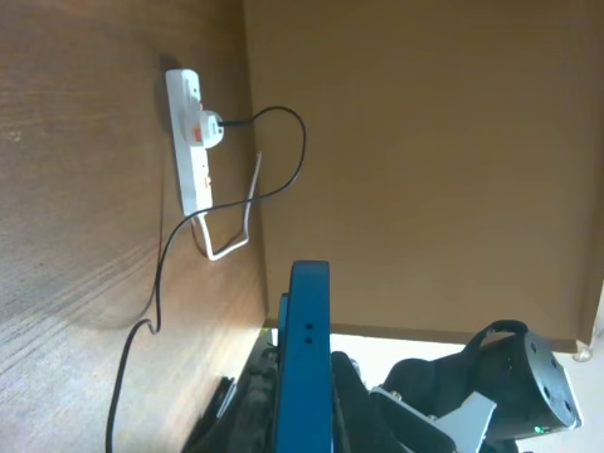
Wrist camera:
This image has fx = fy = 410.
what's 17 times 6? 17 times 6 is 102.
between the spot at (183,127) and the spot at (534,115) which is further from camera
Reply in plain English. The spot at (534,115) is deeper.
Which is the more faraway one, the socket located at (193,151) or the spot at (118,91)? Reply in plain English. The socket located at (193,151), I'd say.
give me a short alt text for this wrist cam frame A white power strip and cables on a wooden surface beside a brown panel, with a blue gripper part in the foreground.
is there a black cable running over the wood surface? Yes, there is.
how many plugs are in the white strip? Just one
